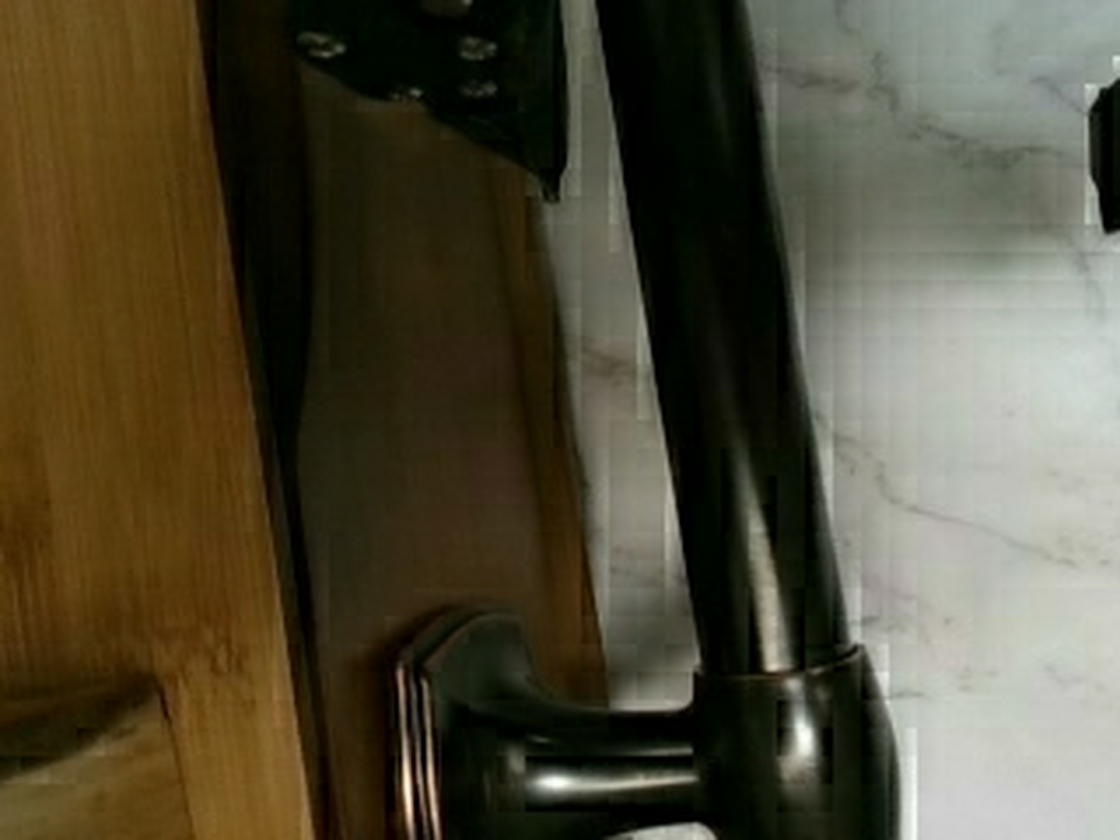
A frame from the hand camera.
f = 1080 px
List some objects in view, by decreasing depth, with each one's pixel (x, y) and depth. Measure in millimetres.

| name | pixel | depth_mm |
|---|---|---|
| black metal handle | [757, 547] | 149 |
| black metal handle | [481, 750] | 144 |

